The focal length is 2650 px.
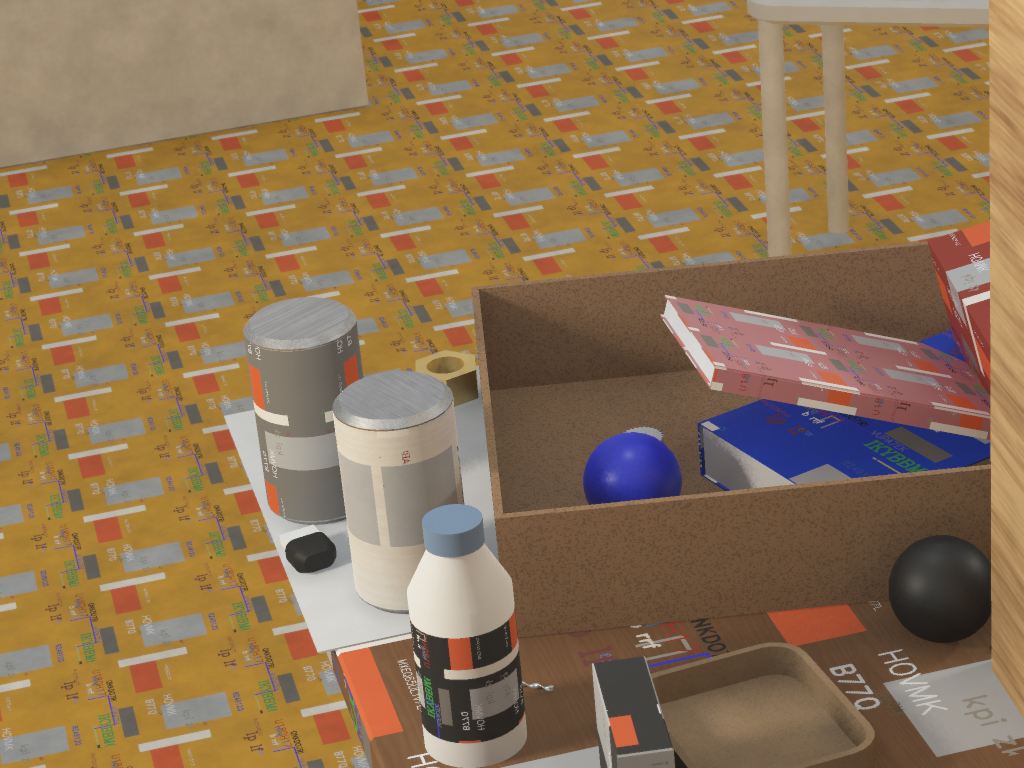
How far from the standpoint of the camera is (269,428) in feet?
5.082

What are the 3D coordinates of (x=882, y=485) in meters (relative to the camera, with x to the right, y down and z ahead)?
(0.197, 0.054, 1.413)

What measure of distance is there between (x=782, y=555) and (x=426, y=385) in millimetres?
214

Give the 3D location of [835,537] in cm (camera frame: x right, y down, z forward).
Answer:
(17.4, 8.2, 142.5)

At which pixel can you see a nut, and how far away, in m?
(453,373), 1.692 m

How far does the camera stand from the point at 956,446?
1.513m

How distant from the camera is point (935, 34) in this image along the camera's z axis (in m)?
4.226

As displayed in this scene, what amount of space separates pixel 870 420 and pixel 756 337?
83 mm

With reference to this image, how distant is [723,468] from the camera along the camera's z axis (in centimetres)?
156.0

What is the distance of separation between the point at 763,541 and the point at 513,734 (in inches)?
7.22

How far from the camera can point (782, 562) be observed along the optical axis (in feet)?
4.693

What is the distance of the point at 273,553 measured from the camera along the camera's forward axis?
291.9 centimetres

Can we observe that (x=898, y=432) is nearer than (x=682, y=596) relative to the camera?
No

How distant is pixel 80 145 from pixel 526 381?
97.24 inches

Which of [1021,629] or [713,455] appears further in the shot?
[713,455]

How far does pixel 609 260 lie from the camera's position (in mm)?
3547

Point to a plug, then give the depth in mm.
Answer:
[308,549], 1516 mm

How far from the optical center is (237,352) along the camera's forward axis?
3.388 meters

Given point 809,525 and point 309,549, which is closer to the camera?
point 809,525
